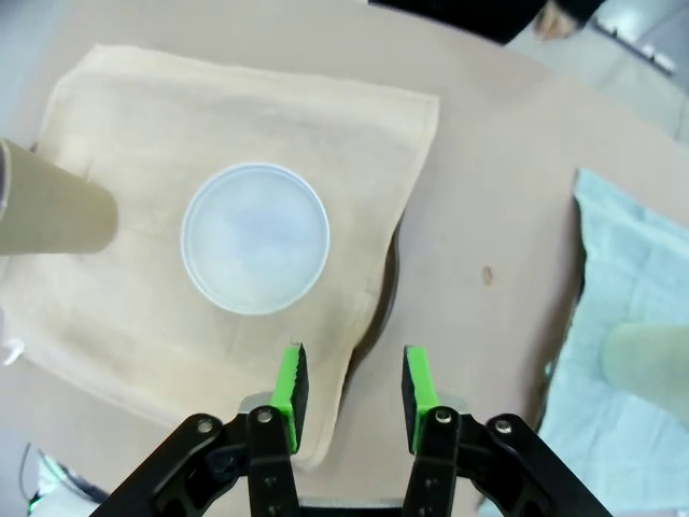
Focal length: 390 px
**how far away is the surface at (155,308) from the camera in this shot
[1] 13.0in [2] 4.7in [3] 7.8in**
[1]

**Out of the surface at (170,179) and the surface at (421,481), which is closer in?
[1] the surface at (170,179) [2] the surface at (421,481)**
[2]

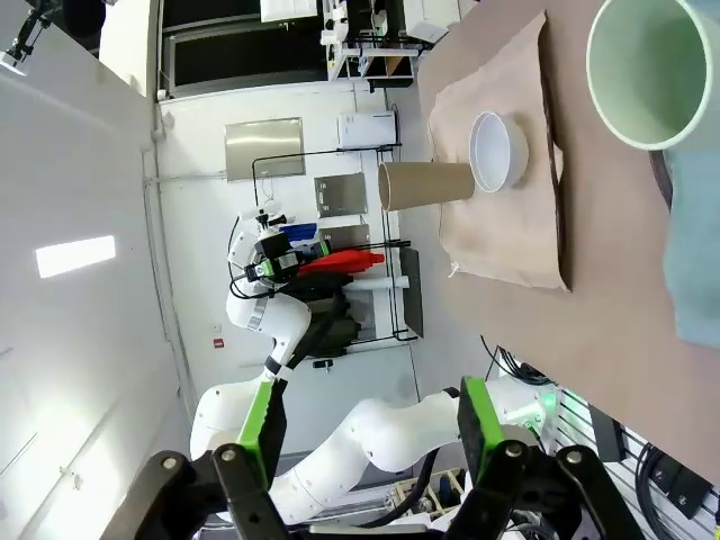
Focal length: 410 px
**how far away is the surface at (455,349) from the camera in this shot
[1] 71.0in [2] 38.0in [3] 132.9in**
[3]

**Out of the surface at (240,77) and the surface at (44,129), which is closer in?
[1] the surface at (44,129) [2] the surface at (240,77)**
[1]

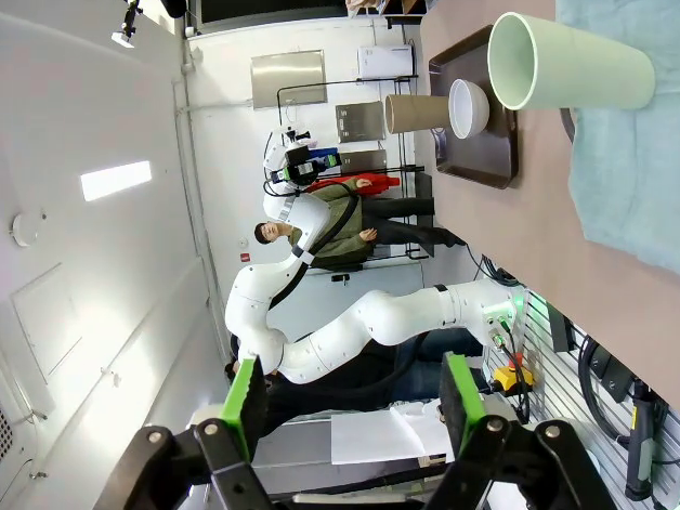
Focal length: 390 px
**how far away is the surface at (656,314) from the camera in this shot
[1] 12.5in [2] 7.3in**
[1]

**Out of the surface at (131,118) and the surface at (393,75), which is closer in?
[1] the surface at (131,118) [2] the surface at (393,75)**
[1]

